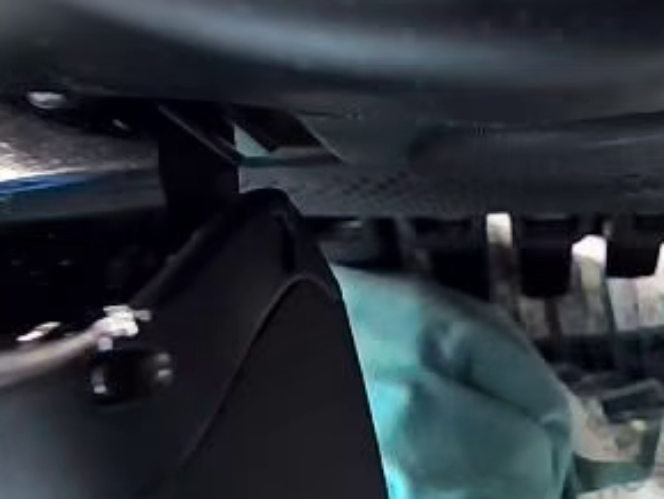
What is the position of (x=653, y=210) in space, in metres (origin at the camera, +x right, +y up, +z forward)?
(0.044, 0.005, 0.090)

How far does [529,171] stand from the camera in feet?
0.27

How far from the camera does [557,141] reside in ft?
0.24

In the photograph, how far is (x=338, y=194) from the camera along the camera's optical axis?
0.295ft

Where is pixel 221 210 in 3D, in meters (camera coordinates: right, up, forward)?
(-0.011, 0.004, 0.071)

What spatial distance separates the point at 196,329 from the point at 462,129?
34 millimetres

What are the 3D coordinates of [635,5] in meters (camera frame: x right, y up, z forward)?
(0.023, 0.018, 0.050)

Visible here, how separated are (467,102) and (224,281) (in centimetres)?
2.6

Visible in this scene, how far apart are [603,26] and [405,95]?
1.6 centimetres

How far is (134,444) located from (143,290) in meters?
0.01

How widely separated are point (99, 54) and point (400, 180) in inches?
1.46

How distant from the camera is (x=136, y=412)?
52 mm

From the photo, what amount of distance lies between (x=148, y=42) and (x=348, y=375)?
0.04m

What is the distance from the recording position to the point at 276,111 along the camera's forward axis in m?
0.07

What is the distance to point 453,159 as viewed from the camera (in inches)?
3.08

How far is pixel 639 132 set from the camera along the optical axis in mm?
69

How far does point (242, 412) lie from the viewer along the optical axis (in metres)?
0.06

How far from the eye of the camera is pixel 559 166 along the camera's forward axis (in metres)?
0.08
